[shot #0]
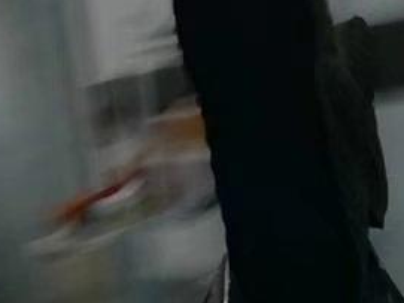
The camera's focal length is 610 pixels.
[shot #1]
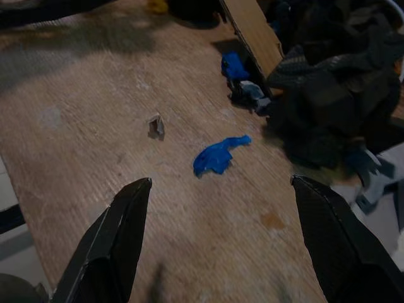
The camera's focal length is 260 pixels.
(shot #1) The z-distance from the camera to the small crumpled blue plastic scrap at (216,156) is 197 millimeters.
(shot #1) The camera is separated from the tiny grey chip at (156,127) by 211 millimeters.
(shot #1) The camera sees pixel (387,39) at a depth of 183 millimeters.
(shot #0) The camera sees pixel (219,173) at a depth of 71 millimeters.
